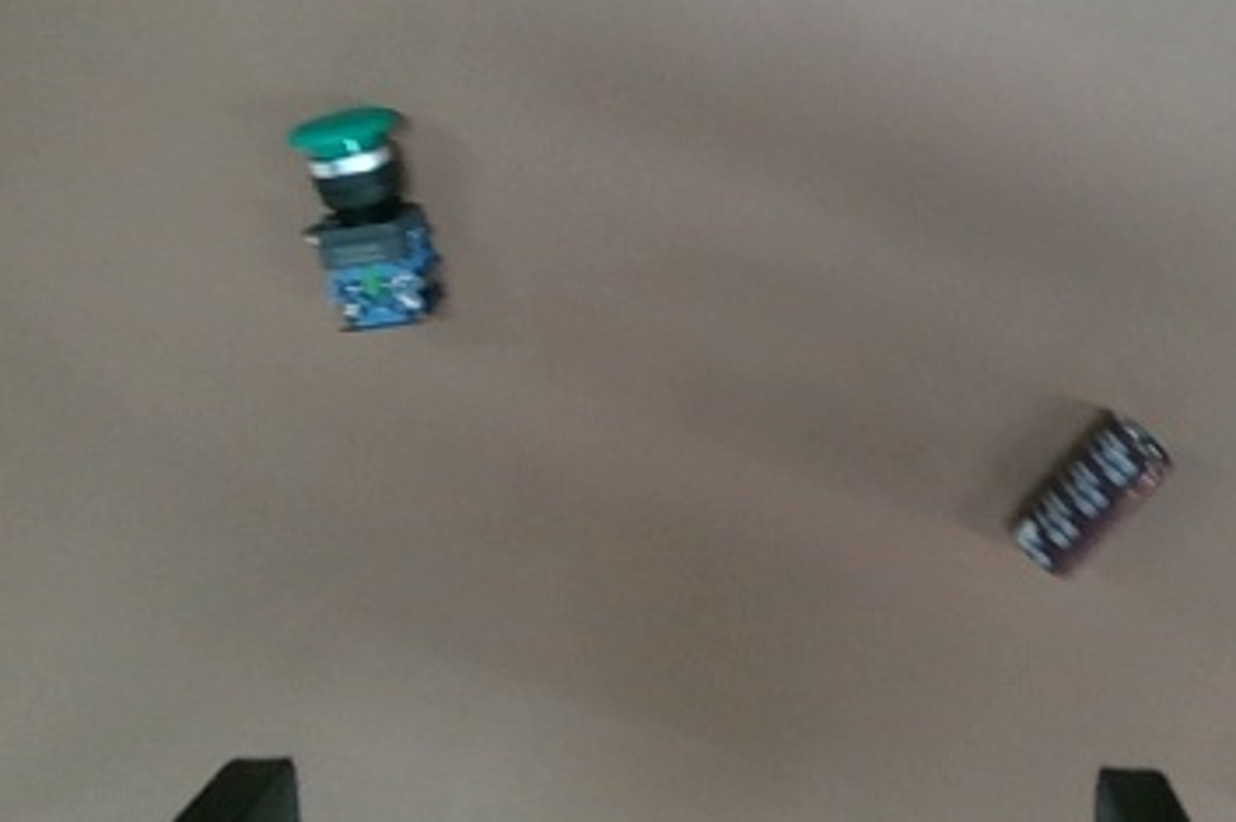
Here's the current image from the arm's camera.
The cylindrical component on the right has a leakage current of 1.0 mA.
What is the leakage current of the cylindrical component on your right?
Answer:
Its leakage current is 1.0 mA.
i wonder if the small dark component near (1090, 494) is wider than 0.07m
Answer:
No
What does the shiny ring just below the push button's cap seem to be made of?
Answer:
The shiny ring seems to be made of metal.
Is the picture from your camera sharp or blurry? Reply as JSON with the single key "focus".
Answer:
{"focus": "blurry"}
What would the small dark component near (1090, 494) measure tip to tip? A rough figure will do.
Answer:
0.07m
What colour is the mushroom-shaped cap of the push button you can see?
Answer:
The cap is green.
